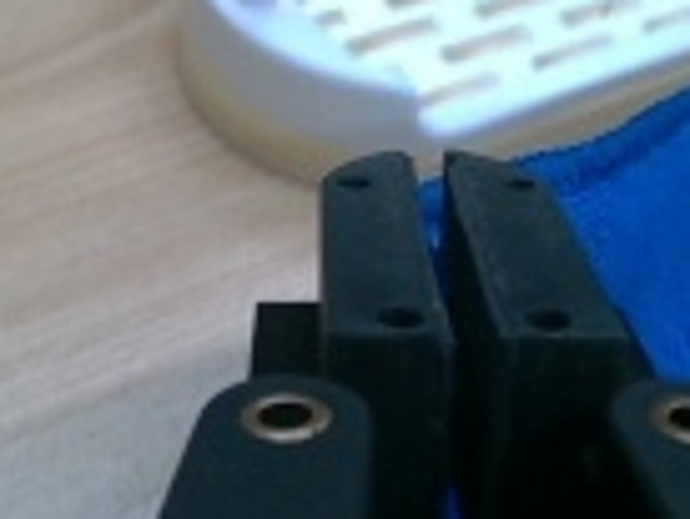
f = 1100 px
1. What depth does the camera see point (355, 239) at?
9.3 centimetres.
2. How far does the camera sit from point (541, 481)?
8.3 centimetres.
3. Tell me the distance from the camera to point (113, 445).
14.8 centimetres.
